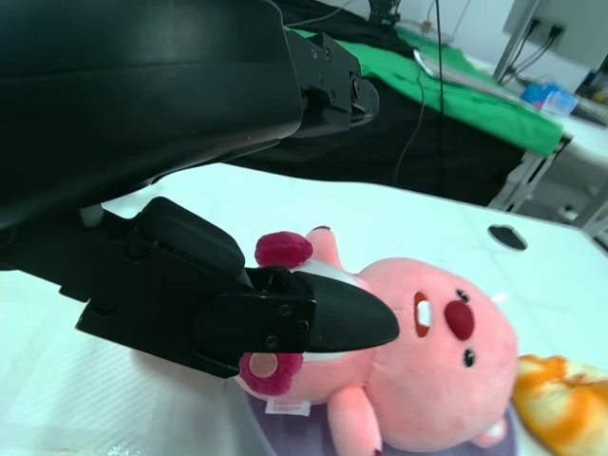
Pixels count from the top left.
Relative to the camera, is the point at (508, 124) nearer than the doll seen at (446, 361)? No.
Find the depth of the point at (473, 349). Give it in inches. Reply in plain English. The point at (473, 349) has a depth from the camera of 8 in.
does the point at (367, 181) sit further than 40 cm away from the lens Yes.
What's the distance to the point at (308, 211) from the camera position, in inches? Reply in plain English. Looking through the camera, the point at (308, 211) is about 18 in away.
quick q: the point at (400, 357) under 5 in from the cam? No.
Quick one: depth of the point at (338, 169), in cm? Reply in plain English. The estimated depth of the point at (338, 169) from the camera is 82 cm.
